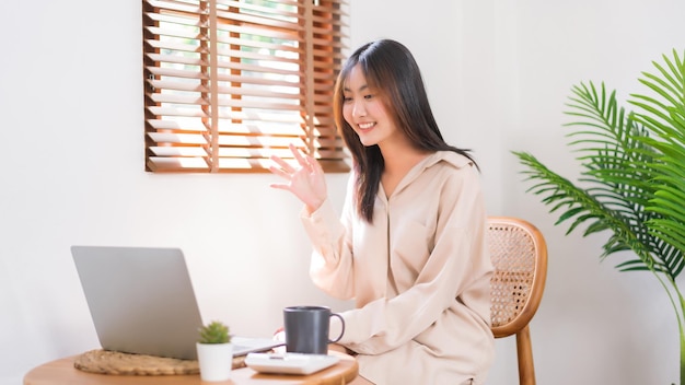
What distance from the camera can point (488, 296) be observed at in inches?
97.9

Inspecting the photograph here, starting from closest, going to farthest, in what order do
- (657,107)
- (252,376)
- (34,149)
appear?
(252,376) < (34,149) < (657,107)

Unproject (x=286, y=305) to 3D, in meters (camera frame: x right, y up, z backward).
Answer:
(-0.18, -0.35, -2.84)

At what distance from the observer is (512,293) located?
2.73 m

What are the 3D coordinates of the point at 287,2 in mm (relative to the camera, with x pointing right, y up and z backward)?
(-170, 582, -2803)

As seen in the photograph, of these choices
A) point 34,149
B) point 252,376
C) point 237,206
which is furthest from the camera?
point 237,206

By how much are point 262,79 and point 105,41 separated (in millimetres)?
552

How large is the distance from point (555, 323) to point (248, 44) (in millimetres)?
1605

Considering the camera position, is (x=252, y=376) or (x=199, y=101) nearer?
(x=252, y=376)

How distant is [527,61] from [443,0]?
16.4 inches

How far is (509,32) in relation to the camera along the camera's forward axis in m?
3.53

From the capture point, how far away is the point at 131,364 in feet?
5.72

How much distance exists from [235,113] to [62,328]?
805 millimetres

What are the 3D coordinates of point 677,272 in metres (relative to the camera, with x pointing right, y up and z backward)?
(1.06, -0.25, -2.88)

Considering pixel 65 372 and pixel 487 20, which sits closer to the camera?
pixel 65 372

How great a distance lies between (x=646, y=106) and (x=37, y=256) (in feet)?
5.51

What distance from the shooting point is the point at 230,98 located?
2701 mm

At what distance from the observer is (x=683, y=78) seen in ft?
8.55

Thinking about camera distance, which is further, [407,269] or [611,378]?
[611,378]

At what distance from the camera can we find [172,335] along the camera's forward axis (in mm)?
1741

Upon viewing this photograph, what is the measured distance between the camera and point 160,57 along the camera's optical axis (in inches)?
96.1

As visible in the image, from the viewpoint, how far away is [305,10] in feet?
9.41

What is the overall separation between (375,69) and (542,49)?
124cm
